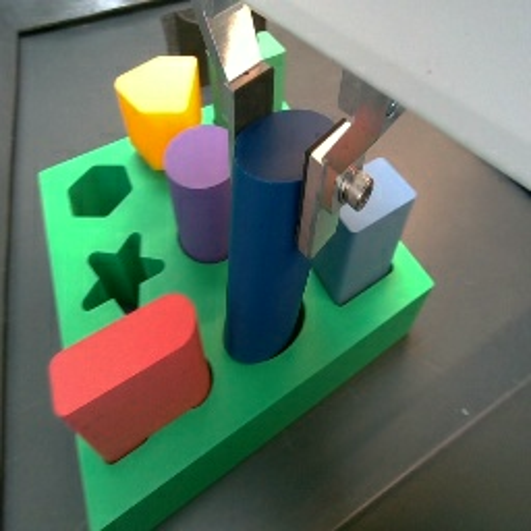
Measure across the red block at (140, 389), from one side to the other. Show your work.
Actual size ≈ 5.4 cm
Edge pixels: (107, 328), (161, 427)
Size in the image = √((161 − 107)² + (427 − 328)²) = 113 px
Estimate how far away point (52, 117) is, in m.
0.41
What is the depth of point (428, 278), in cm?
22.3
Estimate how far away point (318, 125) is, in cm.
14.3
